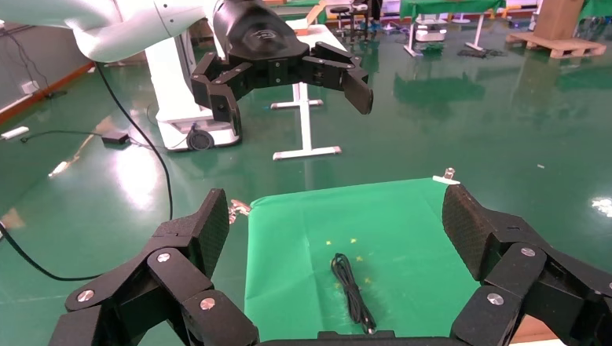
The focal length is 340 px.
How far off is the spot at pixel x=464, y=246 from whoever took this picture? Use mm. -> 128 mm
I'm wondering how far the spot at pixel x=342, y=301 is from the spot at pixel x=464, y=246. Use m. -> 0.576 m
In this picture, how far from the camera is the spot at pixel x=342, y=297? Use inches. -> 26.3 in
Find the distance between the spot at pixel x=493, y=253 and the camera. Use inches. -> 4.3 in
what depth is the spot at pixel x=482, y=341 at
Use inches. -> 2.7 in
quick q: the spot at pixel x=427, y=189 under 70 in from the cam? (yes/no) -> yes
